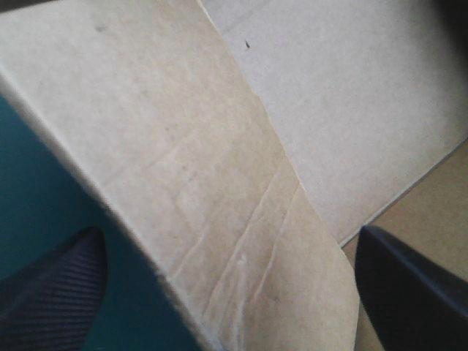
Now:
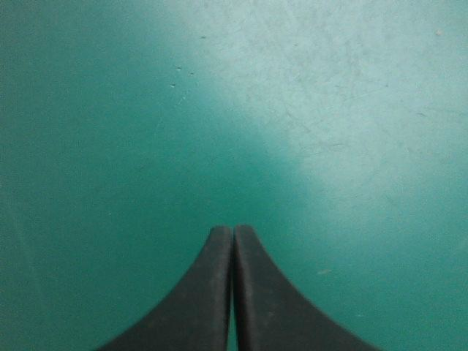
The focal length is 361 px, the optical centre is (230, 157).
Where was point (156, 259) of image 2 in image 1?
out of view
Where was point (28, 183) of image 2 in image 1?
out of view
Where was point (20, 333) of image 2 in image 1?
out of view
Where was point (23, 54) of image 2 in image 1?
out of view
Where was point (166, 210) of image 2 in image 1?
out of view
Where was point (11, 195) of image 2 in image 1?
out of view
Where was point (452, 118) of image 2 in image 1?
out of view
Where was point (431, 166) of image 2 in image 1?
out of view
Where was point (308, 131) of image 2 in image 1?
out of view
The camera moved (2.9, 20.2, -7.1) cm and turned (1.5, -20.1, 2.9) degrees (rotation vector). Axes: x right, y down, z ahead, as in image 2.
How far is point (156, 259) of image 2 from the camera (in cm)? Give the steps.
Same point in image 1: out of view, so can't triangulate
Depth ≈ 27.8 cm
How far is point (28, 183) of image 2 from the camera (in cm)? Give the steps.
Same point in image 1: out of view, so can't triangulate
Depth ≈ 28.9 cm
